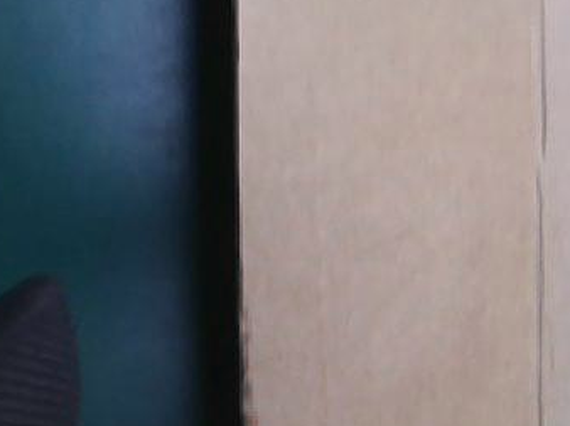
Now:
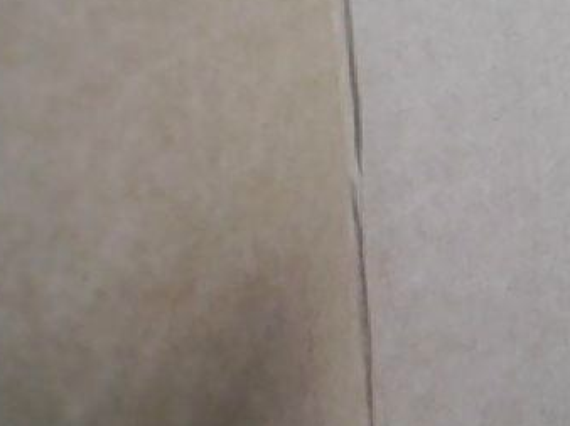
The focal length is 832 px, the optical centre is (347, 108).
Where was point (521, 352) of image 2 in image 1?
out of view
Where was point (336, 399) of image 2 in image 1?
[520, 340]
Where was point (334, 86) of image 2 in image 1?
[539, 107]
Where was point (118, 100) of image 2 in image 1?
[406, 81]
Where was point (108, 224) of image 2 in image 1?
[389, 156]
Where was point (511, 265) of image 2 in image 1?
out of view
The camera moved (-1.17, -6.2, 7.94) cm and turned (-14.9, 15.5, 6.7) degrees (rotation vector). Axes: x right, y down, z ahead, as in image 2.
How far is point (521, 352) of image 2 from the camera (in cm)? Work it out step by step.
Same point in image 1: out of view, so can't triangulate
Estimated depth: about 21.1 cm
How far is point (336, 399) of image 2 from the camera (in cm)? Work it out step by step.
Same point in image 1: (520, 340)
Lens distortion: small
Corrected for the turn = (520, 340) rotated by (14.9, -15.5, -6.7) degrees = (302, 107)
Shift in y = 107 - 399 = -292 px
Pixels from centre = 107 - 108 = -1 px
Depth = (focal length * move down - pixels from centre * move ahead) / shift = (832 * (-6.2) - (-1) * 7.94) / (-292) = (-5158.4 - (-7.94)) / (-292) = -5150.46 / (-292) = 17.6 cm
